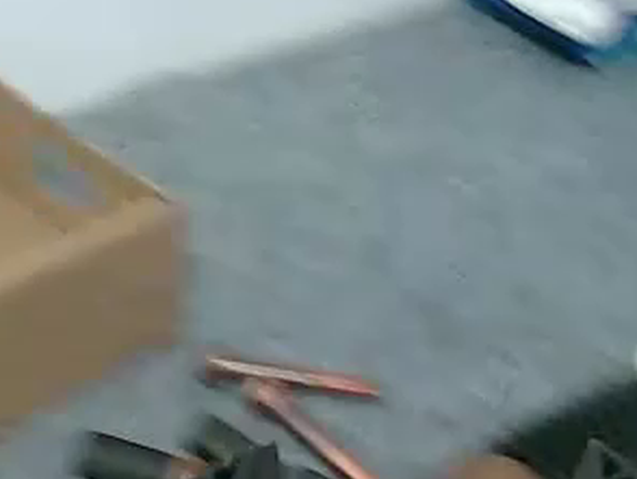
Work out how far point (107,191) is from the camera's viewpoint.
Approximately 42.9 cm

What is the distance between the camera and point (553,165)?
Approximately 56.5 cm

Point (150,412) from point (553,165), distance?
Approximately 29.0 cm

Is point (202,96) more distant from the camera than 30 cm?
Yes

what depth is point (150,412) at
Approximately 39.1 cm

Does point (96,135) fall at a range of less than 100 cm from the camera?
Yes

